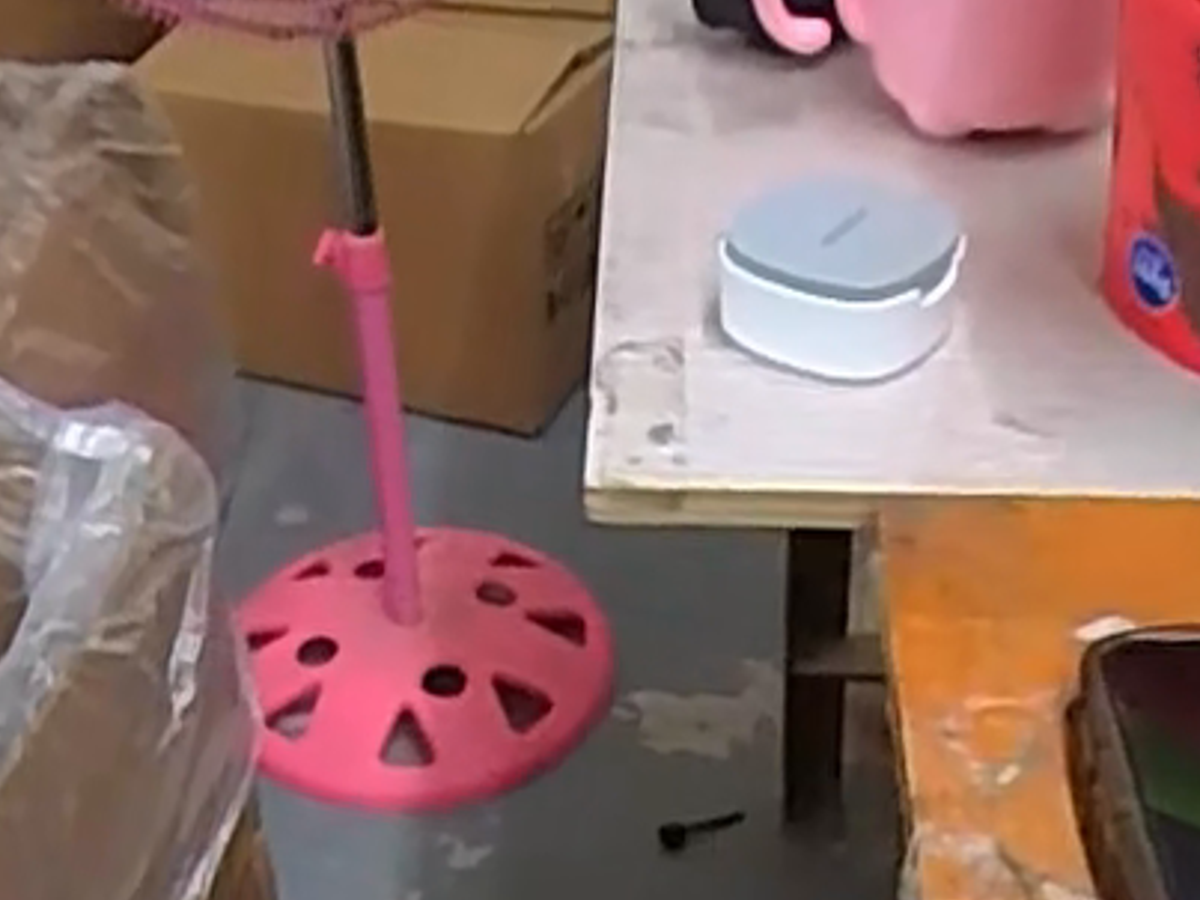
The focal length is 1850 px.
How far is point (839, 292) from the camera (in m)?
0.450
